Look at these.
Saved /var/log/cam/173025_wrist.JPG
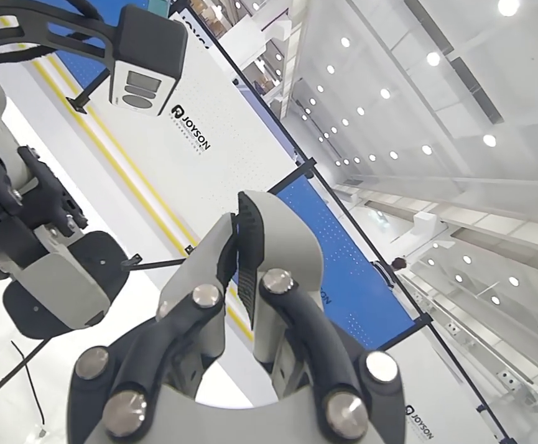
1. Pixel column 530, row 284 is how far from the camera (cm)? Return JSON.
{"value_cm": 375}
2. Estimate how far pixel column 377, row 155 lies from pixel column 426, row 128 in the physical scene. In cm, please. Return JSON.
{"value_cm": 153}
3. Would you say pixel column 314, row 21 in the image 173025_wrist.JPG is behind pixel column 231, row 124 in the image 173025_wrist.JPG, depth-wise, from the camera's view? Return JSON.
{"value": true}
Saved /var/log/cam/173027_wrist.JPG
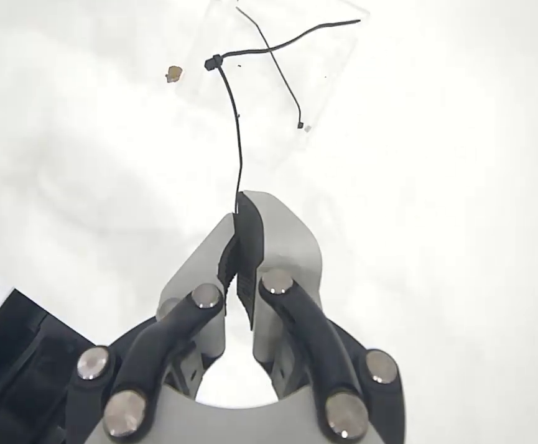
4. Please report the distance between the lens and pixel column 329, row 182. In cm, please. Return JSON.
{"value_cm": 25}
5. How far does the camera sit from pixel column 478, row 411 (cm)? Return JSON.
{"value_cm": 33}
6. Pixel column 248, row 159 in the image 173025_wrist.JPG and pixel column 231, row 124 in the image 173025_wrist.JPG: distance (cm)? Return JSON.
{"value_cm": 19}
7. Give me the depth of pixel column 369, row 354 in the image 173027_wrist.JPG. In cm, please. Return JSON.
{"value_cm": 7}
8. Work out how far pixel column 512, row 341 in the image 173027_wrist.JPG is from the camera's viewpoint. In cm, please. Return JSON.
{"value_cm": 30}
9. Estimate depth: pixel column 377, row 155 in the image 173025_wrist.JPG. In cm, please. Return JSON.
{"value_cm": 559}
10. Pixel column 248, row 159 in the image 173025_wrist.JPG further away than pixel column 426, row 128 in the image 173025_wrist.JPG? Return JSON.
{"value": false}
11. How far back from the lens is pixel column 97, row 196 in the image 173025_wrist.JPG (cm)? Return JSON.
{"value_cm": 142}
